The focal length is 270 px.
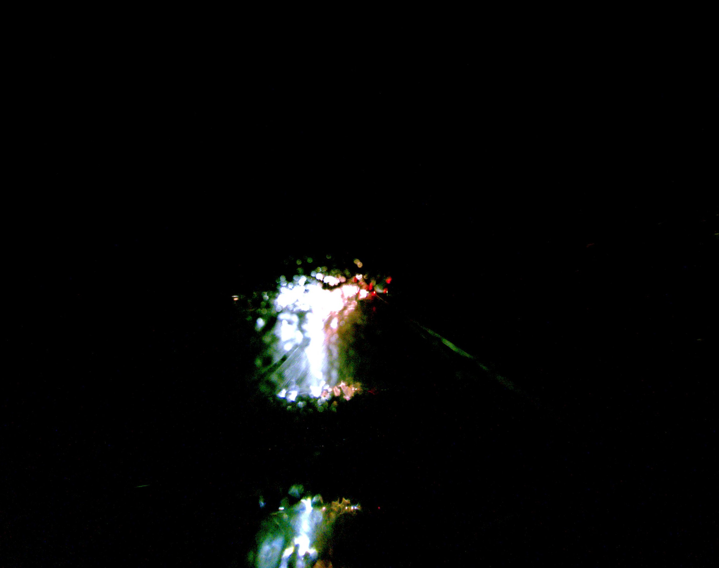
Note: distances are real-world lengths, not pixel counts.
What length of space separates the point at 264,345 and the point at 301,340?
0.90m

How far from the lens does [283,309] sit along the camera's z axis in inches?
613

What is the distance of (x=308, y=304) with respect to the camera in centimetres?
1583

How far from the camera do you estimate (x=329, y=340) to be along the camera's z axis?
24.4ft

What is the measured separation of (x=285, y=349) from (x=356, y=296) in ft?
52.9

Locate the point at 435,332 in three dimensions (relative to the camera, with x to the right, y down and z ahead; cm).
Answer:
(212, 148, 806)

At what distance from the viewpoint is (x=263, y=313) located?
14328 millimetres

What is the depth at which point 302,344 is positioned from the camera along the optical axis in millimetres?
6864

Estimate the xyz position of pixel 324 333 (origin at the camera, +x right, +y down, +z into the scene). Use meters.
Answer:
(-1.25, 1.58, 8.47)

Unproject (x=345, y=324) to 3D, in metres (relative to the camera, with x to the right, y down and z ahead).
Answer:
(-0.73, 1.57, 10.21)

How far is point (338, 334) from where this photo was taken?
821cm

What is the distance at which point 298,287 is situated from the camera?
15783 mm

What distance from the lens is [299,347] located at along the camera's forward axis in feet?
21.5

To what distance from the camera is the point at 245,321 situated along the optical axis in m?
11.2
